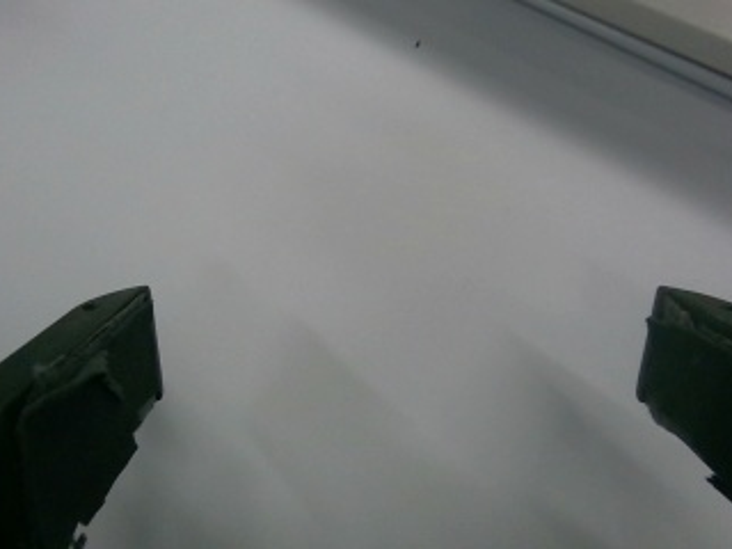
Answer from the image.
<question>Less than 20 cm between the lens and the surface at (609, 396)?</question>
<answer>Yes</answer>
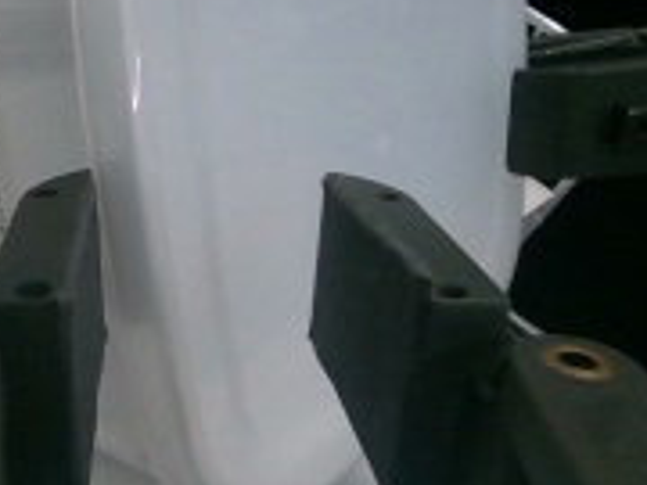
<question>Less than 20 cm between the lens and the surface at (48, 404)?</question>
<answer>Yes</answer>
